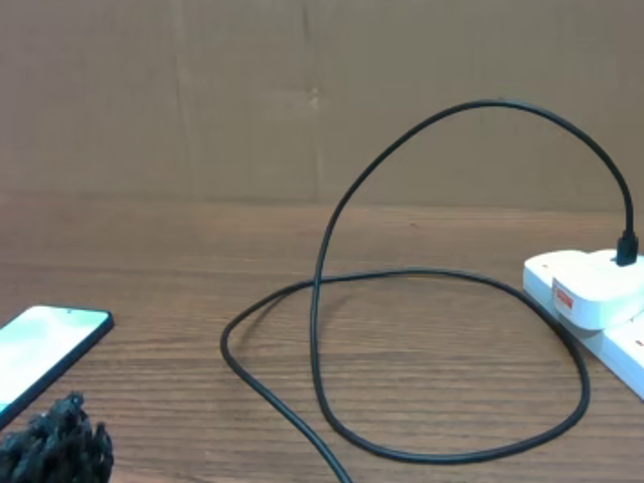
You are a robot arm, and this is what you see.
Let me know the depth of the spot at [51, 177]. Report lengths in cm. 74.0 cm
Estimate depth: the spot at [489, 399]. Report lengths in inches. 14.1 in
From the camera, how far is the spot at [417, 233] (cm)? 57.1 cm
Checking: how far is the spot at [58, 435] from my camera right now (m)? 0.088 m
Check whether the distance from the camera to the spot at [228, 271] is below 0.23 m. no
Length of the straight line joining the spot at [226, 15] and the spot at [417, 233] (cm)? 29.1 cm
